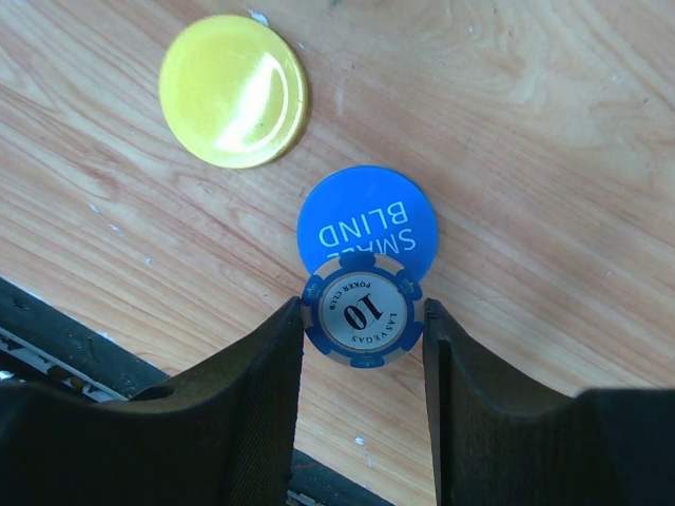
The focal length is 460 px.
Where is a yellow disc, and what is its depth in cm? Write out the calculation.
Pixel: (234, 89)
Edges: (188, 26), (276, 157)
Apparent size = sqrt((276 - 188)^2 + (157 - 26)^2) = 158 px
Real size: about 5.1 cm
Depth = focal length * real size / apparent size = 460 * 5.1 / 158 = 14.8 cm
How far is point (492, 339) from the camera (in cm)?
17.5
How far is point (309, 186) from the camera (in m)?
0.164
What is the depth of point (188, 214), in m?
0.168
